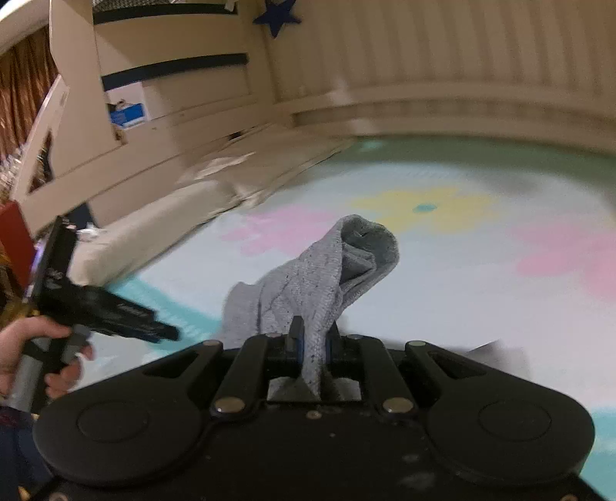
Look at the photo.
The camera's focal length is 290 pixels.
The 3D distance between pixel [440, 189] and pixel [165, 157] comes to 935 mm.
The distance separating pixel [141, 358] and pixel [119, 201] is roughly 749 mm.
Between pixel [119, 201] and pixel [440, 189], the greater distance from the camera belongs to pixel [119, 201].
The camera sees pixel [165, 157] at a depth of 931 mm.
